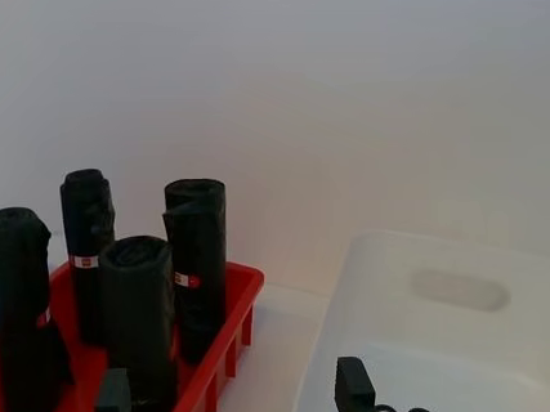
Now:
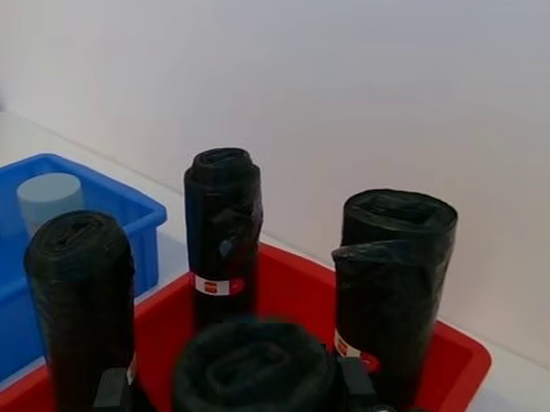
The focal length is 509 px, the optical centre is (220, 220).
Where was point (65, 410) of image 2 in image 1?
[7, 343]
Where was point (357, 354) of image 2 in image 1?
[186, 277]
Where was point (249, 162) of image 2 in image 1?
[101, 177]
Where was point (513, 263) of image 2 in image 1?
[272, 227]
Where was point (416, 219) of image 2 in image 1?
[204, 189]
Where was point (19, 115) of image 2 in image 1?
out of view
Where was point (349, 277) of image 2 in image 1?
[173, 228]
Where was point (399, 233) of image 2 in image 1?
[196, 197]
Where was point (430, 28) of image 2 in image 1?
[199, 88]
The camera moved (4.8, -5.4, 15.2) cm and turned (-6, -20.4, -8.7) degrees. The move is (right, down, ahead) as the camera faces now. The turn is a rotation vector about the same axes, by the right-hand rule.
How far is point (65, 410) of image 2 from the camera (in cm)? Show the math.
In image 1: (7, 343)
Lens distortion: small
Corrected for the turn = (7, 343) rotated by (6, 20.4, 8.7) degrees = (190, 263)
Shift in y = 263 - 410 = -147 px
Pixels from centre = 263 - 220 = 43 px
Depth = (focal length × move down - pixels from centre × move ahead) / shift = (509 × (-5.4) - 43 × 15.2) / (-147) = (-2748.6 - 653.6) / (-147) = -3402.2 / (-147) = 23.1 cm
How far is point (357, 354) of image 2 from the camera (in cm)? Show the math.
In image 1: (186, 277)
Lens distortion: small
Corrected for the turn = (186, 277) rotated by (6, 20.4, 8.7) degrees = (366, 232)
Shift in y = 232 - 354 = -122 px
Pixels from centre = 232 - 220 = 12 px
Depth = (focal length × move down - pixels from centre × move ahead) / shift = (509 × (-5.4) - 12 × 15.2) / (-122) = (-2748.6 - 182.4) / (-122) = -2931 / (-122) = 24.0 cm
